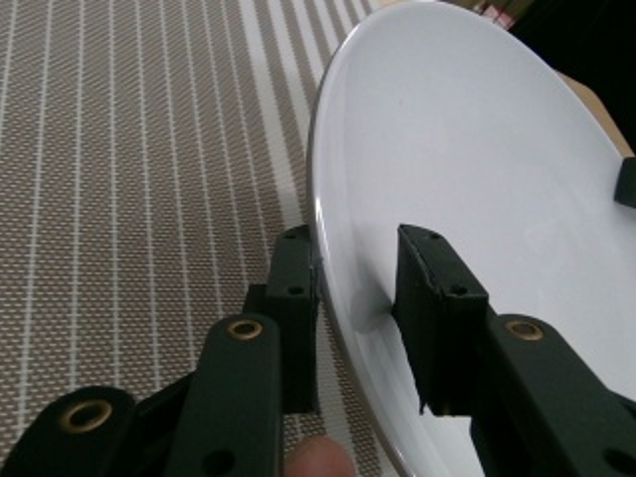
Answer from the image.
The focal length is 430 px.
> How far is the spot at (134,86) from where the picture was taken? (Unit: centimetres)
roughly 20.0 cm
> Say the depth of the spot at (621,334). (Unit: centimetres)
roughly 19.2 cm
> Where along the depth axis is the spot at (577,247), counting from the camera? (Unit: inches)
roughly 7.9 in
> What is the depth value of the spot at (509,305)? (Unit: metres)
roughly 0.177 m
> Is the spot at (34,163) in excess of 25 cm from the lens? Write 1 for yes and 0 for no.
0
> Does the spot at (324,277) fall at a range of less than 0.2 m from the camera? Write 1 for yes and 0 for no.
1
